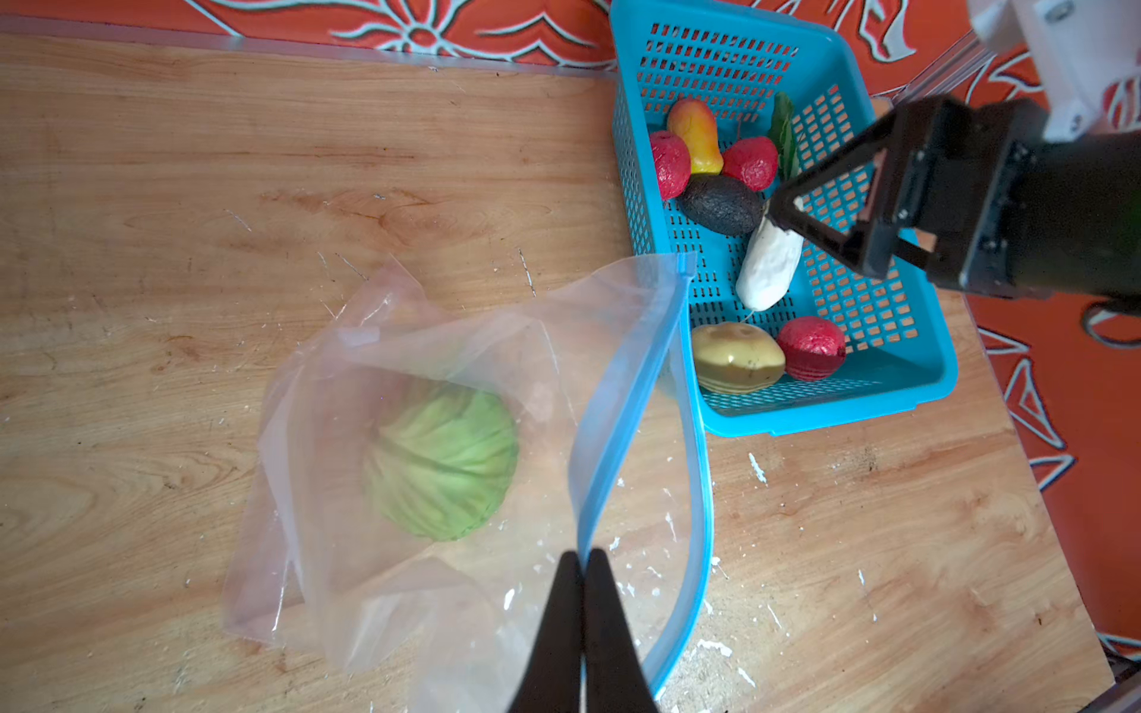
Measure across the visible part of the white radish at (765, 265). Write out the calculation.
Physical size ≈ 4.7 cm
Endpoints: (744, 258), (793, 274)
Size in the image = √((793 − 744)² + (274 − 258)²) = 52 px
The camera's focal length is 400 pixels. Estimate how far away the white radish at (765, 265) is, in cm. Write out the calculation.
Distance = focal length × physical size / size in the image = 400 × 4.7 / 52 = 36.2 cm
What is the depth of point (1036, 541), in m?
0.455
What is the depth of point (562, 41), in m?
0.432
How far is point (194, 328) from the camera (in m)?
0.288
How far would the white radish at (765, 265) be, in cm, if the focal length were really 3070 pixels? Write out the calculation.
Distance = focal length × physical size / size in the image = 3070 × 4.7 / 52 = 277.5 cm
